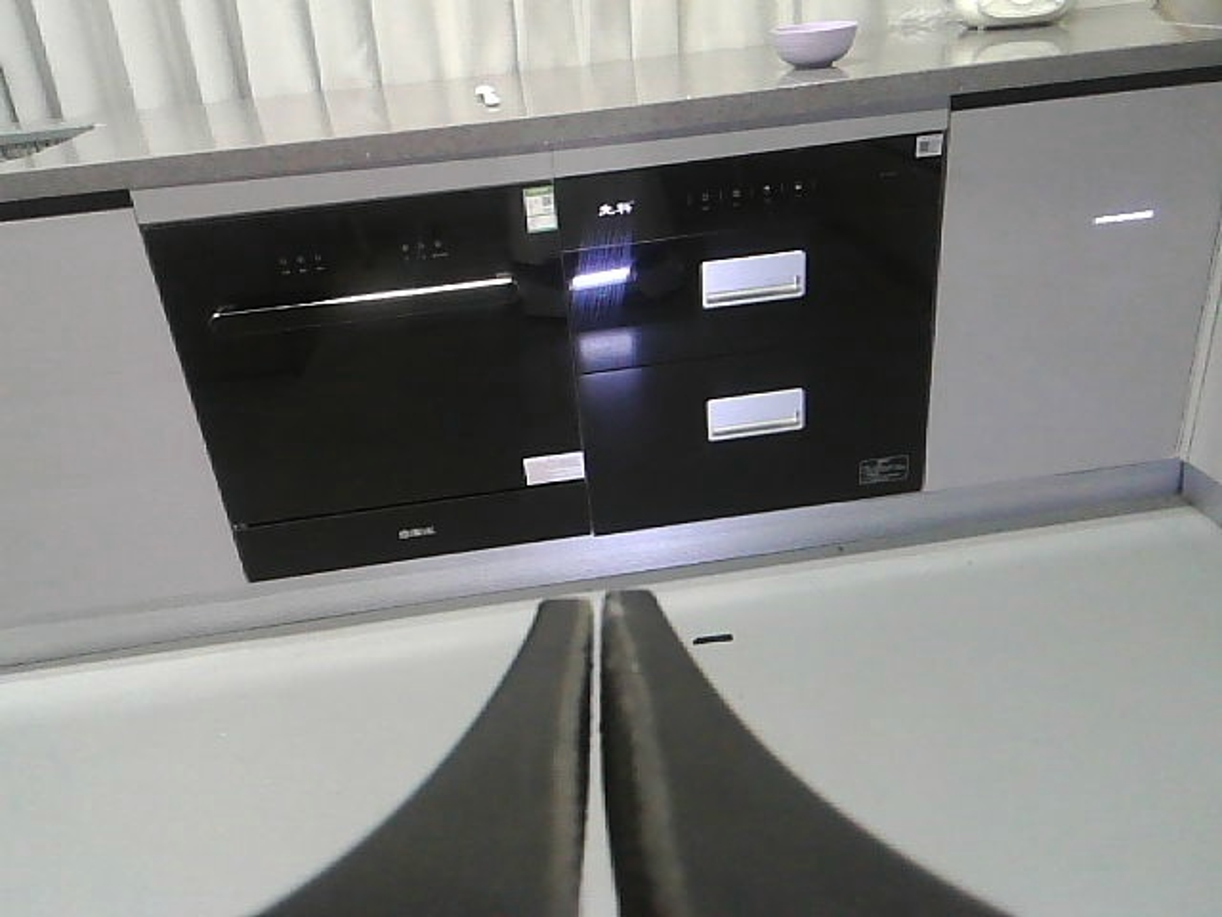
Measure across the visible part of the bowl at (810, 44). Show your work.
Real size ≈ 11.5 cm
Opposite edges: (775, 48), (853, 40)
Size in pixels = √((853 - 775)² + (48 - 40)²) = 78 px
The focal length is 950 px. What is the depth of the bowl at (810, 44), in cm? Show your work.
Distance = focal length · real size / size in pixels = 950 · 11.5 / 78 = 140.1 cm
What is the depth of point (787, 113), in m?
1.35
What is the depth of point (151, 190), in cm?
131.5
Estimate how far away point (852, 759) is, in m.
1.33
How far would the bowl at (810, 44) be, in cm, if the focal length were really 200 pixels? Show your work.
Distance = focal length · real size / size in pixels = 200 · 11.5 / 78 = 29.5 cm
